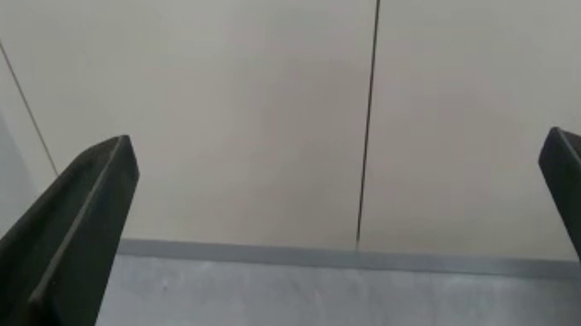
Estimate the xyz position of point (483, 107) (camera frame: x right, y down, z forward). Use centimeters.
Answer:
(20.3, -5.8, 57.8)

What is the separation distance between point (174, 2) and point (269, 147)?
196 mm

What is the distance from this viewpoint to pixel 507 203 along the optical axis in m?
0.678

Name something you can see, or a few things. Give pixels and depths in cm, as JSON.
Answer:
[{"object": "closed cabinet doors", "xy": [363, 34], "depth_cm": 52.6}]

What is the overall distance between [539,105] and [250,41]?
0.305 meters

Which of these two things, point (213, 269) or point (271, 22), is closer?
point (271, 22)

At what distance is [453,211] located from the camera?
697 millimetres

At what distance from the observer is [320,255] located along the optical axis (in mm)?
853

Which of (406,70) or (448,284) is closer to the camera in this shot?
(406,70)

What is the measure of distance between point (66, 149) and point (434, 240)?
48.0 cm

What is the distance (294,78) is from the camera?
0.565m

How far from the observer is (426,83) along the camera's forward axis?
561mm

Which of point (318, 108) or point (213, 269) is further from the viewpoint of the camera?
point (213, 269)

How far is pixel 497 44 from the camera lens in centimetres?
52.5

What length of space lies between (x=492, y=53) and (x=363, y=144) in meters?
0.168

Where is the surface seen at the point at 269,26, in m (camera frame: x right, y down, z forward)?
(-0.020, -0.129, 0.526)

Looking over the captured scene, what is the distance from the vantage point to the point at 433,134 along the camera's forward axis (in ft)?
1.993

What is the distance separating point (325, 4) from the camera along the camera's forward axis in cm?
50.6
